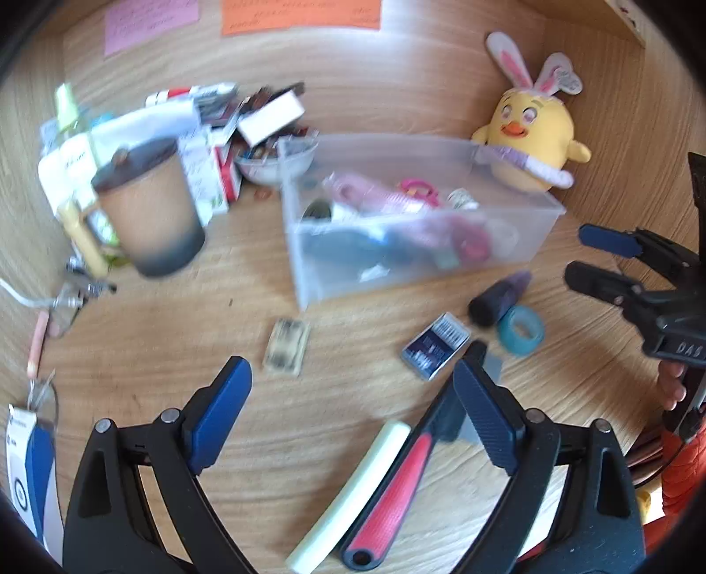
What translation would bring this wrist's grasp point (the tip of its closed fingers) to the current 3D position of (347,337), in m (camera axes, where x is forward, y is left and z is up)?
(0.061, 0.004, -0.002)

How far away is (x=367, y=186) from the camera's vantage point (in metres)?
0.21

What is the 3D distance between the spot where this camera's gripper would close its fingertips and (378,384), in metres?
0.05

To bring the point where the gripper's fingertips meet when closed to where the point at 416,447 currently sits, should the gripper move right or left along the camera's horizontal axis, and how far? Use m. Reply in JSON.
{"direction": "right", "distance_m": 0.036}

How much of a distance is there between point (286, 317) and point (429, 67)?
1.325 feet

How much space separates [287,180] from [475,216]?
0.453ft

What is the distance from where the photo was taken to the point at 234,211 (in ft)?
0.96

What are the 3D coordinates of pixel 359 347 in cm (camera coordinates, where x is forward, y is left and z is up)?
(18.7, -0.5, -4.3)

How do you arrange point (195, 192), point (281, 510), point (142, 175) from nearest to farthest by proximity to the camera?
point (281, 510) → point (142, 175) → point (195, 192)

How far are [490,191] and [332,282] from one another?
25.5 centimetres

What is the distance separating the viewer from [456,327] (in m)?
0.19

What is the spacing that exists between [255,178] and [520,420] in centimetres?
33.1

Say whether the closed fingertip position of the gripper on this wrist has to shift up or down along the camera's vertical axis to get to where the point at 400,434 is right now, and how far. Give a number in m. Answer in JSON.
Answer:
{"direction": "down", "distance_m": 0.048}

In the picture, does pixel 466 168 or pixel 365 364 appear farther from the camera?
pixel 466 168

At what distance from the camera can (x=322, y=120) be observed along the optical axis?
338mm

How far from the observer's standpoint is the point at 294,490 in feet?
0.39

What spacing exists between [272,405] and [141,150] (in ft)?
0.78

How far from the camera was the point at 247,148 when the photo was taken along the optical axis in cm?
27.1

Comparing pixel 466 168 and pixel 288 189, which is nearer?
pixel 288 189

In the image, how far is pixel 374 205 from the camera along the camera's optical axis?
0.19 meters

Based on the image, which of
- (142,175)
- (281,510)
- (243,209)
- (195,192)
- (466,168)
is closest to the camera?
(281,510)

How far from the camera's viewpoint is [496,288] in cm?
19.5

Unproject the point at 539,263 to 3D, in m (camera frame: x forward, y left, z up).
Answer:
(0.258, -0.214, 0.026)

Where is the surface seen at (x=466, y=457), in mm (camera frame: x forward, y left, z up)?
(134, -71, -107)

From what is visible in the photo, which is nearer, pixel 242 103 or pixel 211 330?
pixel 211 330

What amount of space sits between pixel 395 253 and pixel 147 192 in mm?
199

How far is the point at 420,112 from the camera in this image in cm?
35.9
